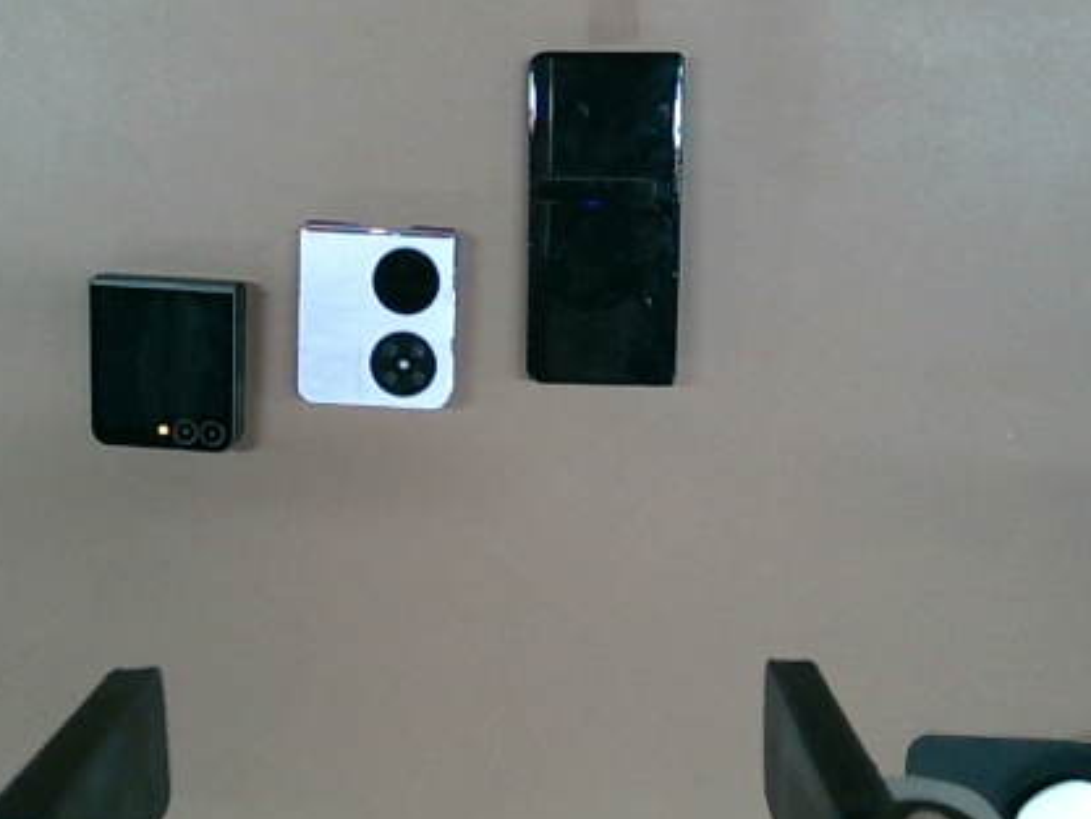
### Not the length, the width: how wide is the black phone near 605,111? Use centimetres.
Approximately 7.0 cm.

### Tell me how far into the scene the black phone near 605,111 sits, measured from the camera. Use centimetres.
It's roughly 47.3 cm from the lens.

